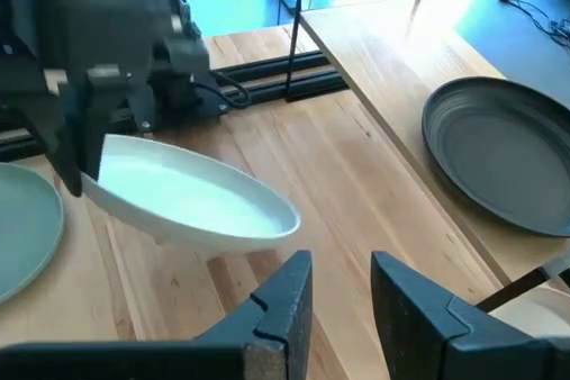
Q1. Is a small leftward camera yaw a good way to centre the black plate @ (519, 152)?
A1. no

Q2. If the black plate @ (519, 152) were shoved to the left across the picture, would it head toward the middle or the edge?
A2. the middle

